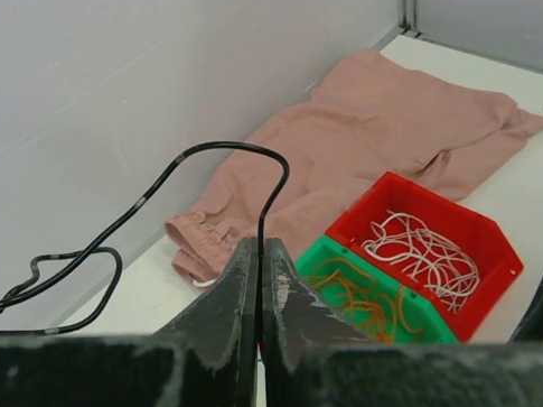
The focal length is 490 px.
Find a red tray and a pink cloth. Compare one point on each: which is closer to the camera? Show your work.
Red tray: pixel (394, 195), depth ≈ 59.3 cm
Pink cloth: pixel (384, 120), depth ≈ 74.2 cm
Compare the depths: 59.3 < 74.2
Closer to the camera: red tray
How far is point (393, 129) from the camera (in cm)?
73.0
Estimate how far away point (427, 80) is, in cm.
78.5
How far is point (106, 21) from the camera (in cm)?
55.4
